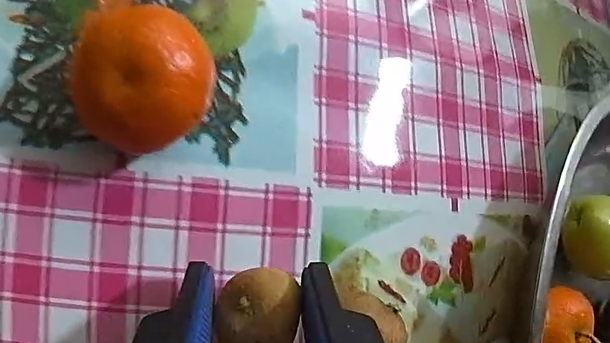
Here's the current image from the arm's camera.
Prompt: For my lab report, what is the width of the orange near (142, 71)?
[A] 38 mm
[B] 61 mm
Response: A

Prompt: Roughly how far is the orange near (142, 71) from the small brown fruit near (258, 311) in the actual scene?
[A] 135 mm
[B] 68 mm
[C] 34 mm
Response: B

